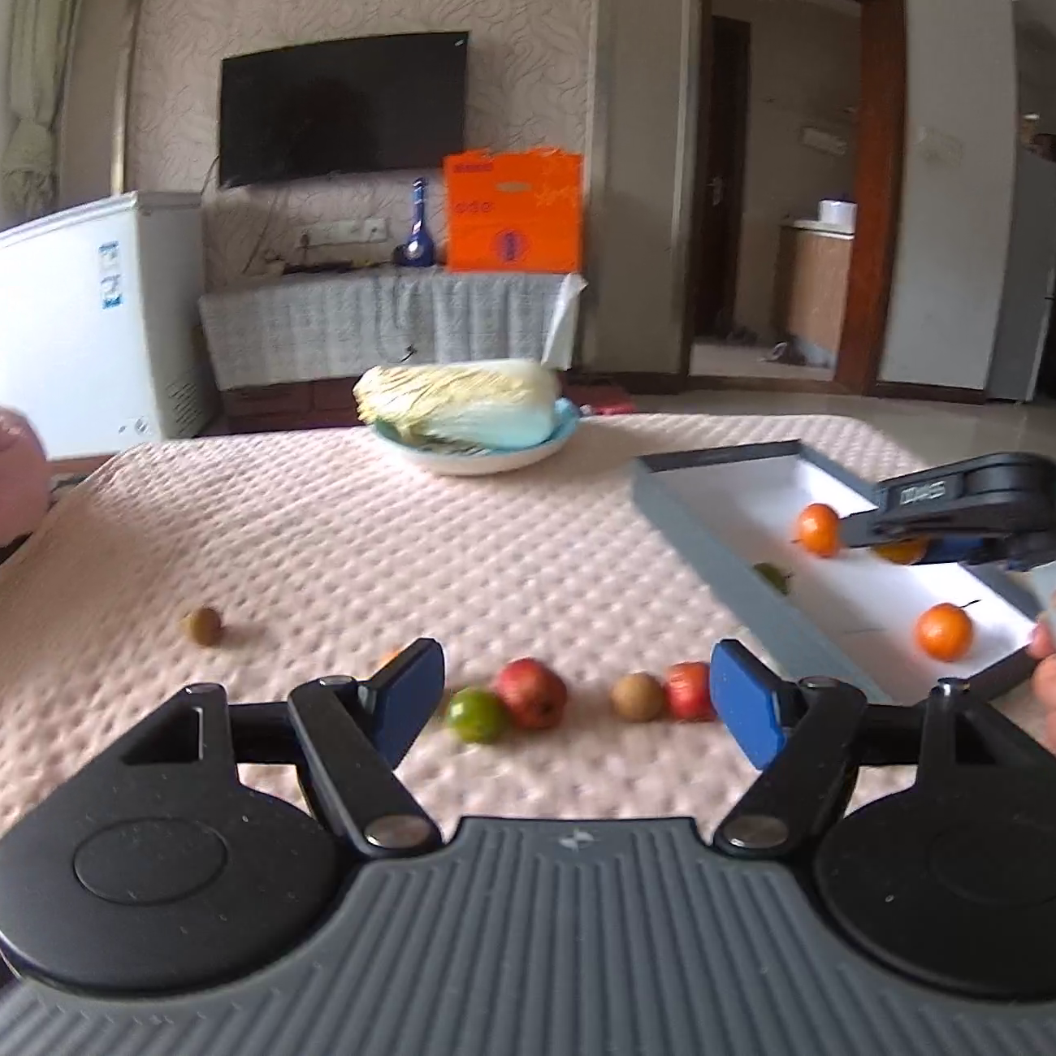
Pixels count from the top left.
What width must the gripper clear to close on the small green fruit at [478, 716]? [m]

0.029m

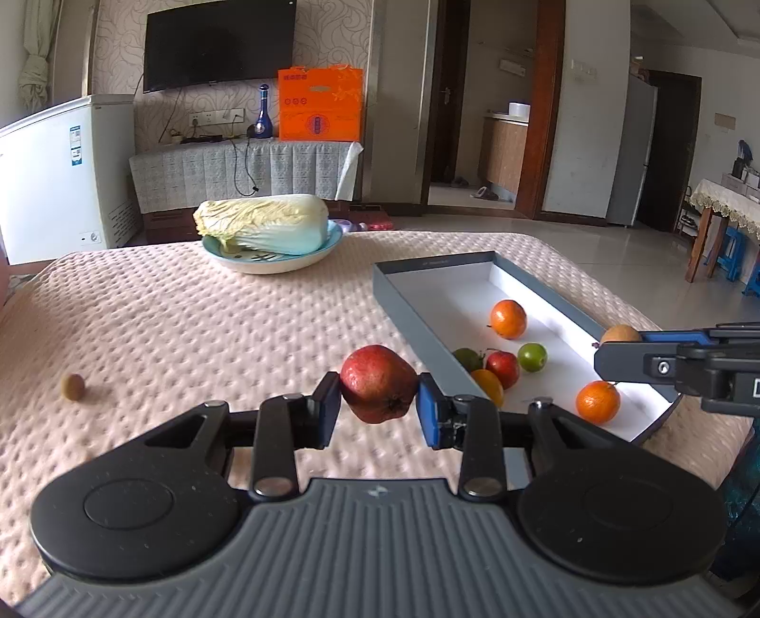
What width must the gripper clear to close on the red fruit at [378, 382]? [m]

0.035m

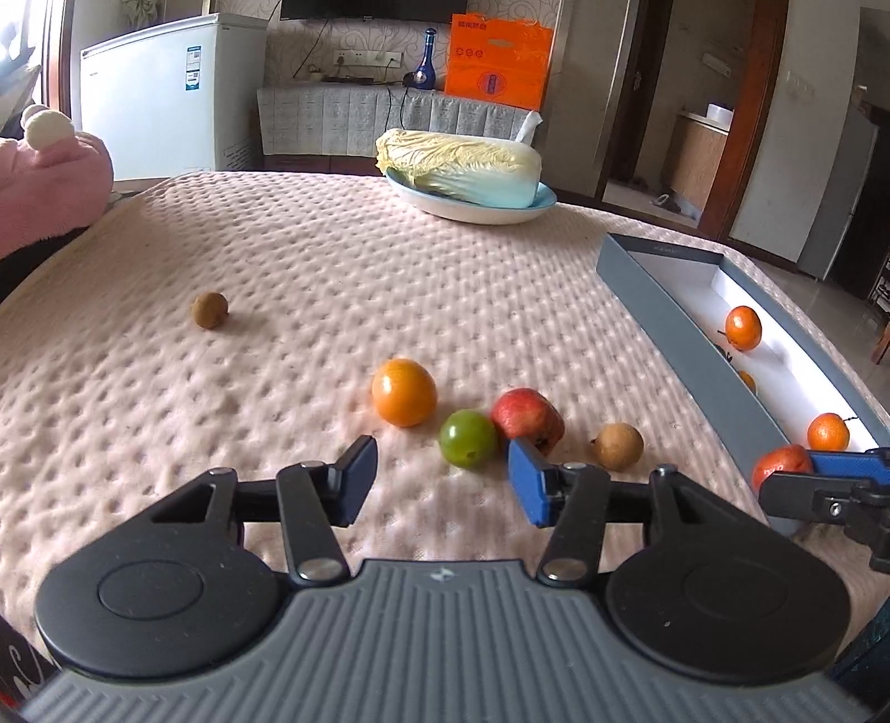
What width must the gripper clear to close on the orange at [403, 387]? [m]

0.031m

